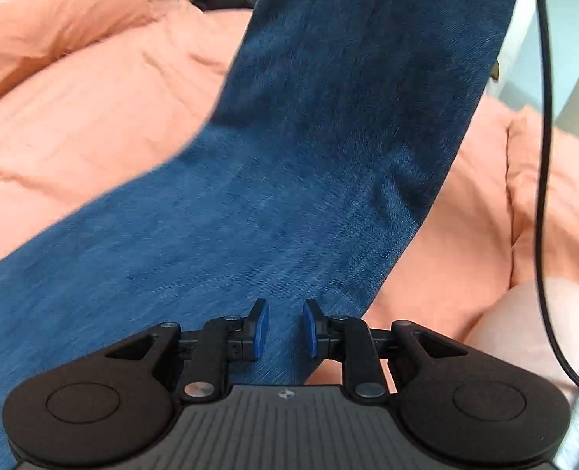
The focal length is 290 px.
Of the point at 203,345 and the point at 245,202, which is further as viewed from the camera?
the point at 245,202

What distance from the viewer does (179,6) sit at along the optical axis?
0.66m

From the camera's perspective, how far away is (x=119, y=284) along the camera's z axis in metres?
0.17

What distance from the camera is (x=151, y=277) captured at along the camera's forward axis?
0.601 feet

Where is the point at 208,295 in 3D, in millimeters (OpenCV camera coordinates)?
(-52, 39, 178)

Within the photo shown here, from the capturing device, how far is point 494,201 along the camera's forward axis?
272mm

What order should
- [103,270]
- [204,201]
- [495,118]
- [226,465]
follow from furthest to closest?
[495,118]
[204,201]
[103,270]
[226,465]

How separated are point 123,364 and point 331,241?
0.17 m

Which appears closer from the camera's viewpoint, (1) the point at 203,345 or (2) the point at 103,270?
(1) the point at 203,345

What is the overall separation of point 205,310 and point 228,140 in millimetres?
160

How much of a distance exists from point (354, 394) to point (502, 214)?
1.024ft

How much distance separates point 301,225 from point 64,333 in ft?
0.65

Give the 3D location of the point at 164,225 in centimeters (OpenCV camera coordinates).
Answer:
(-10.0, -0.8, 21.4)

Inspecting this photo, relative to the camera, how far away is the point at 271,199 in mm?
231

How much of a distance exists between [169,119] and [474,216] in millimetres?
359

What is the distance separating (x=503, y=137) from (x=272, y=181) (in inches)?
17.08

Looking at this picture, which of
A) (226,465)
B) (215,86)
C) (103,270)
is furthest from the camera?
(215,86)

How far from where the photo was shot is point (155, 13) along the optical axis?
64.4 centimetres

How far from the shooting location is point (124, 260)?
187 millimetres

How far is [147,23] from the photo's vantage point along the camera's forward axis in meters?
0.58

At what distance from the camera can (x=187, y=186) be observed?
0.24 metres

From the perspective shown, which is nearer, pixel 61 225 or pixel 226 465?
pixel 226 465

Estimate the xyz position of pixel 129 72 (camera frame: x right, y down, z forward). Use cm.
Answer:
(-26.9, -27.4, 37.1)
